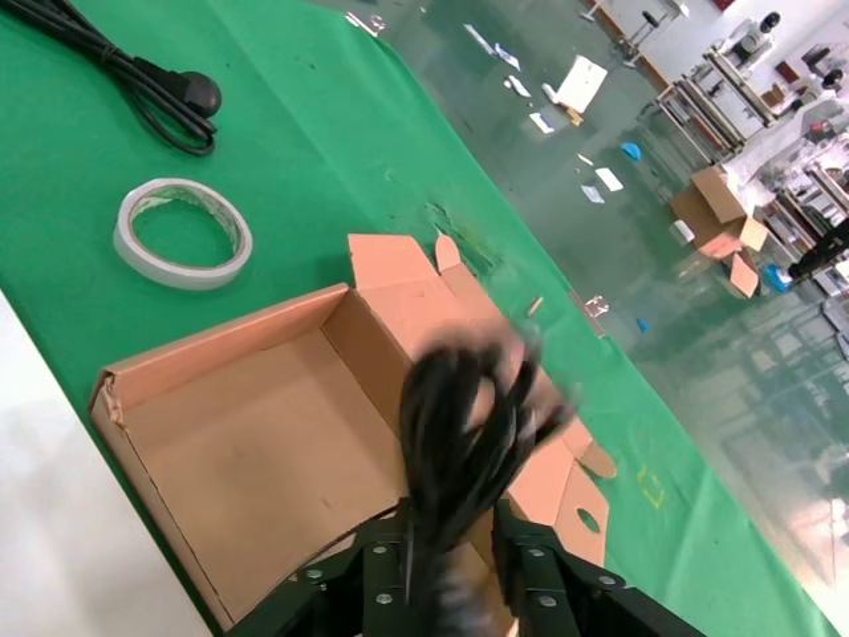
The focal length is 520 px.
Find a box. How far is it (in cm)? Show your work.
Pixel: (706, 205)
Opposite edges: (690, 186), (739, 248)
Span in the image = √((739 − 690)² + (248 − 186)²) = 79 px
Actual span ≈ 55.7 cm
Depth = focal length × actual span ÷ span in the image = 520 × 55.7 ÷ 79 = 366.6 cm
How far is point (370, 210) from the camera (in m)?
0.531
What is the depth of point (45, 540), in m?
0.238
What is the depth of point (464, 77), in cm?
291.5
